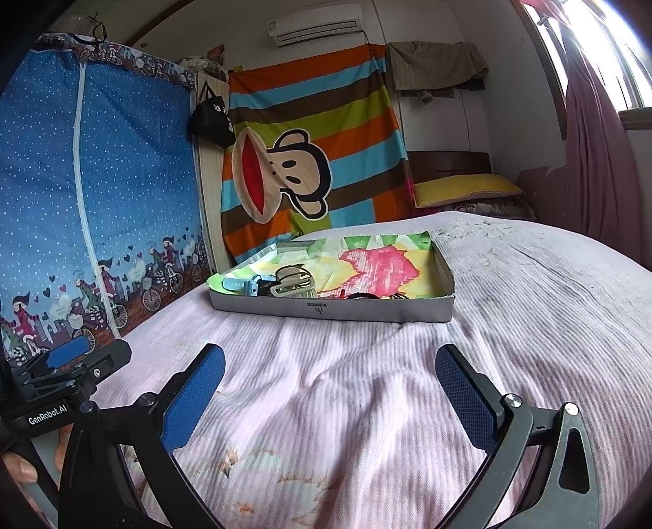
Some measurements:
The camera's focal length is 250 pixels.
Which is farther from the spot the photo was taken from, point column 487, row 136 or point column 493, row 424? Point column 487, row 136 is further.
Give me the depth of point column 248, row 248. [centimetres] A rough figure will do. Approximately 152 centimeters.
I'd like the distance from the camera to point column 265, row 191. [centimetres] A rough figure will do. 149 centimeters from the camera.
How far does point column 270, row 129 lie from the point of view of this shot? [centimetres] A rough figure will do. The camera is 157 centimeters from point column 270, row 129.
